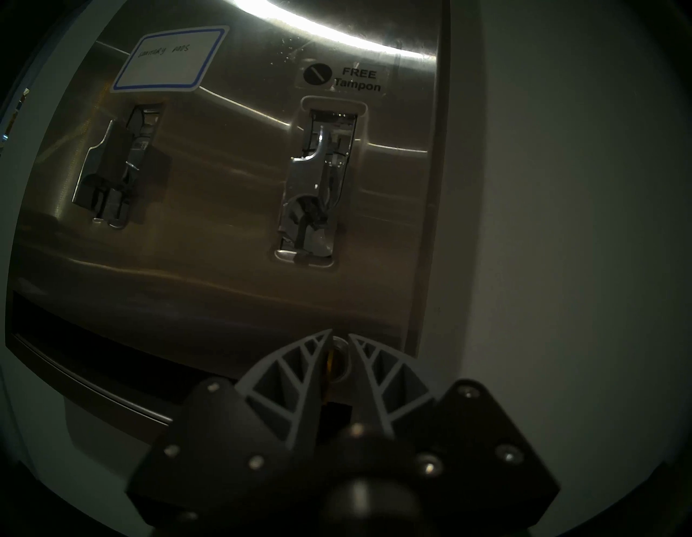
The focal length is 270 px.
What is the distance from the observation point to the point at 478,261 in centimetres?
17.9

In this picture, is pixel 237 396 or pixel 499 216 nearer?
pixel 237 396

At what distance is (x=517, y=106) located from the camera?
19.2 centimetres

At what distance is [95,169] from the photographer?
0.385ft

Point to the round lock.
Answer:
(339, 359)

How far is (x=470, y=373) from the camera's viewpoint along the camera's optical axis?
6.69 inches

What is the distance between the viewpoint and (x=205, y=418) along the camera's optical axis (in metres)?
0.062

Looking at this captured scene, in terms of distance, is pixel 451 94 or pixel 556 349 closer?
pixel 556 349

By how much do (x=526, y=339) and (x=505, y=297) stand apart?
0.034 meters

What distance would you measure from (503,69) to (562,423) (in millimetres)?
298

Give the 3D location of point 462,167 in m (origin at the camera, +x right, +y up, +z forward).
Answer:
(0.090, 0.073, 0.187)

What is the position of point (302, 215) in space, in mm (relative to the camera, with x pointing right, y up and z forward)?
(-19, 25, 128)

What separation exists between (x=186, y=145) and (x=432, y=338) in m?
0.206

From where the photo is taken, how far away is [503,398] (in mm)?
167

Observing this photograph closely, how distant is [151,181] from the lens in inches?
6.02

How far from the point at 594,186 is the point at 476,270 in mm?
136

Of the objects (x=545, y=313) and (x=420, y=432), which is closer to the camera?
(x=420, y=432)

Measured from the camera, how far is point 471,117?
192mm
